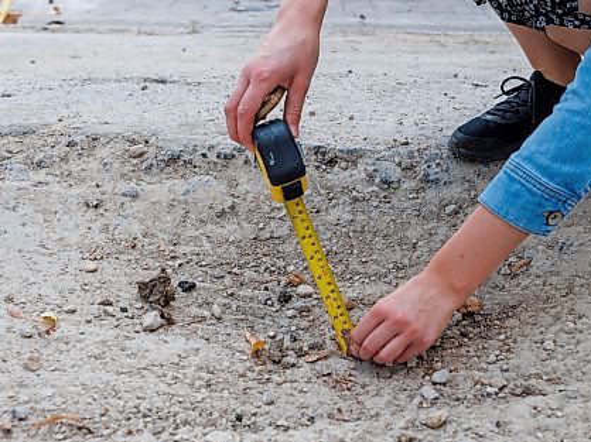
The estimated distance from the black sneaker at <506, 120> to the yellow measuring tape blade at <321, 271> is 0.56 metres.
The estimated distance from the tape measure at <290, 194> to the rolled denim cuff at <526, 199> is 0.29 metres.
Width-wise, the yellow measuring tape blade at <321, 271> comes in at 0.02 metres.
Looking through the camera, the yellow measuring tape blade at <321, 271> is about 1.79 metres away.
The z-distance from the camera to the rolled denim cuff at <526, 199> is 1.62 metres.
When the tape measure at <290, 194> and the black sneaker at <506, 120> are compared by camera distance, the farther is the black sneaker.
